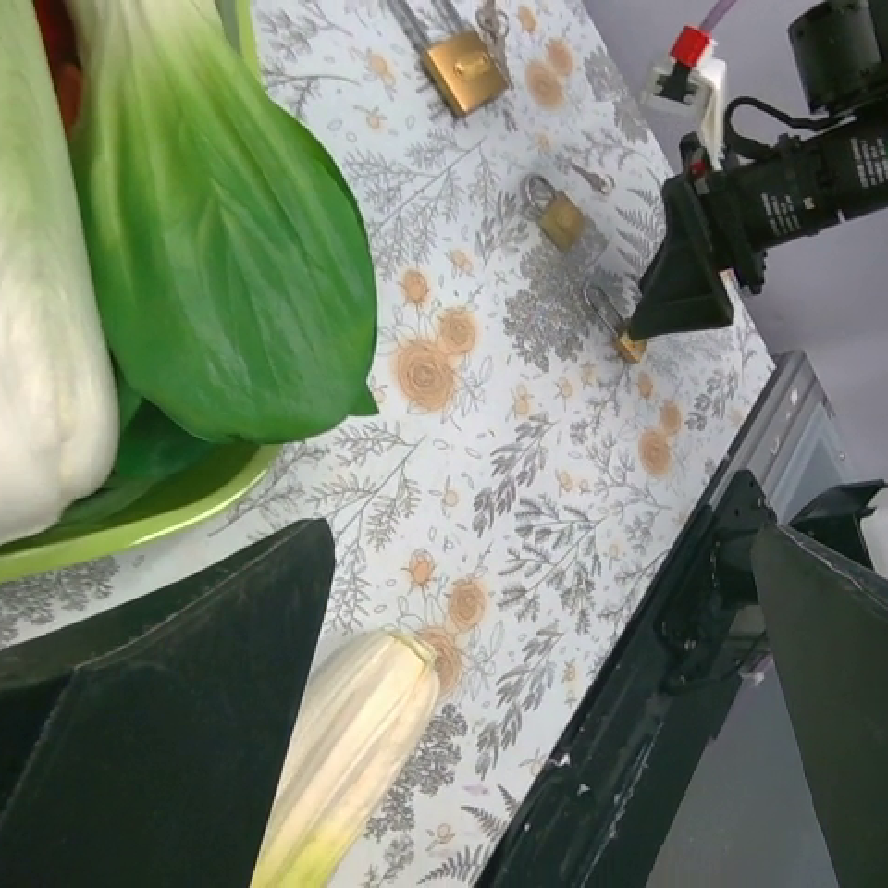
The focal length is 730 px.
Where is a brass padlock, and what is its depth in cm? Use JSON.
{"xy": [557, 217], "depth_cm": 54.2}
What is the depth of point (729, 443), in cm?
66.9
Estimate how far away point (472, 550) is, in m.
0.447
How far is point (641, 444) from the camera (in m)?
0.577
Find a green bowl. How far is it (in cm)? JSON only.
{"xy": [191, 498], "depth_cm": 26.9}
